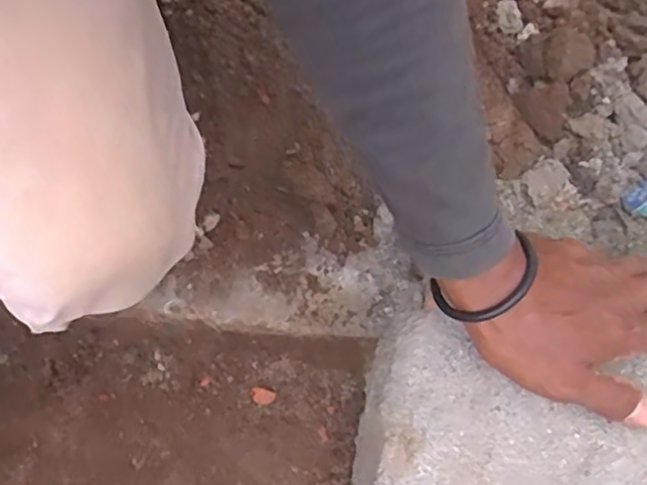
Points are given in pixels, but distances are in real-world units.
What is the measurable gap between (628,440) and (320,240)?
1.056 feet

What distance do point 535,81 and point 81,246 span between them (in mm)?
445

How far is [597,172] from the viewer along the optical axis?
0.553m

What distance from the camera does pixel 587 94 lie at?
0.580 m

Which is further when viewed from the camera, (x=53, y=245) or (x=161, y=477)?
(x=161, y=477)

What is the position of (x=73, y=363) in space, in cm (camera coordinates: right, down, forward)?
(-26.0, 12.8, 64.4)

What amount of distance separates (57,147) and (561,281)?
0.252 meters

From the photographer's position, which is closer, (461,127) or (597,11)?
(461,127)

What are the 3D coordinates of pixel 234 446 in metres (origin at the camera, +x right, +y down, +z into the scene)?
(-0.089, 0.205, 0.608)

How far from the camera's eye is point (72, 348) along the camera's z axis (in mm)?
648

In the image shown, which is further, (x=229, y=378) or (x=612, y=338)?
(x=229, y=378)

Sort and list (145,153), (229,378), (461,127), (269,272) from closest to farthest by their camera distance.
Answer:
(461,127) → (145,153) → (269,272) → (229,378)

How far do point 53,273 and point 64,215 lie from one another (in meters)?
0.029

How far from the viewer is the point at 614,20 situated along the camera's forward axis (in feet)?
1.947

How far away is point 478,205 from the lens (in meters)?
0.293

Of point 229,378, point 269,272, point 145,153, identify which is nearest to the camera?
point 145,153

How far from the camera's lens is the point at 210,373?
2.094 feet

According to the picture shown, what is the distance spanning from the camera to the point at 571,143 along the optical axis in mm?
567

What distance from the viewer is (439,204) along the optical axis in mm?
298

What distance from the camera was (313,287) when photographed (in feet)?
1.872

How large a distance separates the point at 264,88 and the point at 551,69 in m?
0.253

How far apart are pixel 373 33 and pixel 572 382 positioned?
19.0 cm

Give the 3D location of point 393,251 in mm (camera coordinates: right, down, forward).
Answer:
(64, 9, 568)
